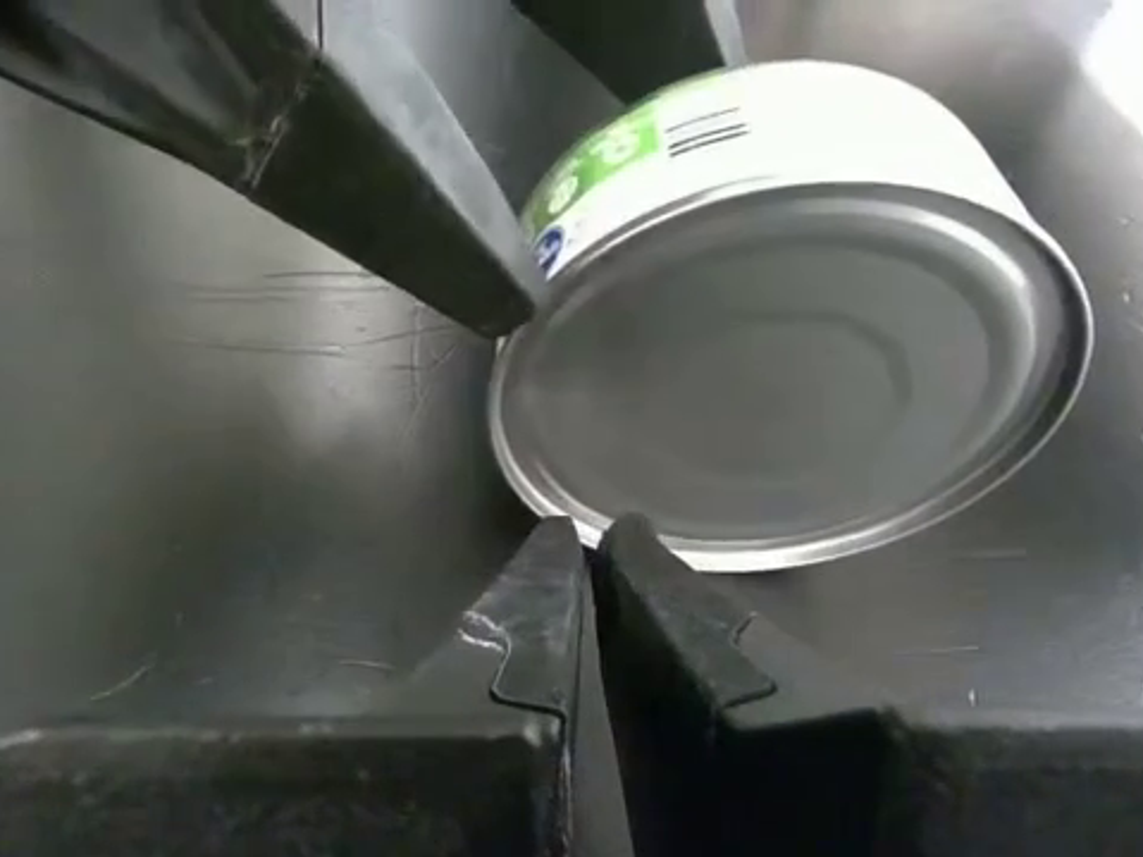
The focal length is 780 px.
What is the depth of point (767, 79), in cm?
10.4
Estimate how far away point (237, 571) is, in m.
0.144
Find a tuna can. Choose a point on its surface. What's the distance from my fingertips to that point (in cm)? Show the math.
Where the fingertips would meet: pixel (601, 555), depth: about 10.9 cm
Tuna can: pixel (793, 368), depth: about 11.6 cm
Ahead = object depth - fingertip depth = 11.6 - 10.9 = 0.7 cm
Right of the fingertips: about 2.9 cm
Down from the fingertips: about -2.7 cm
Total distance = sqrt(ahead^2 + right^2 + down^2) = sqrt(0.7^2 + 2.9^2 + (-2.7)^2) = 4.0 cm
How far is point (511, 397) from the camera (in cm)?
11.8
